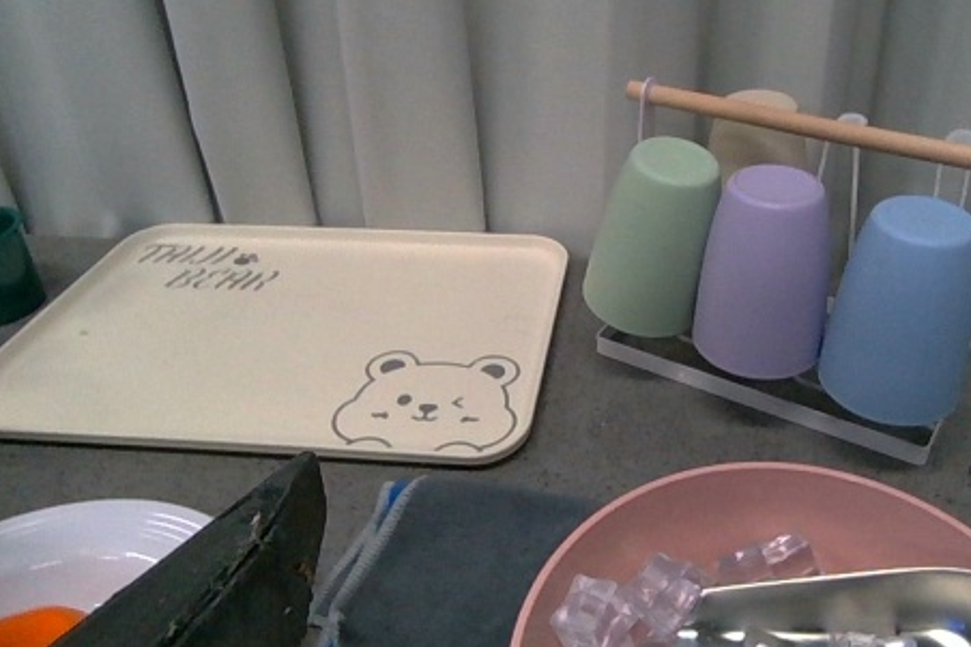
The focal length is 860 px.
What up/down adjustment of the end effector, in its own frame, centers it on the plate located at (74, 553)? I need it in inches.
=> 10.2 inches down.
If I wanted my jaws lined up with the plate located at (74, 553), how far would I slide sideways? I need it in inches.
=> 10.5 inches left.
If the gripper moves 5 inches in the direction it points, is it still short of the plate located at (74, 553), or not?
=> Yes.
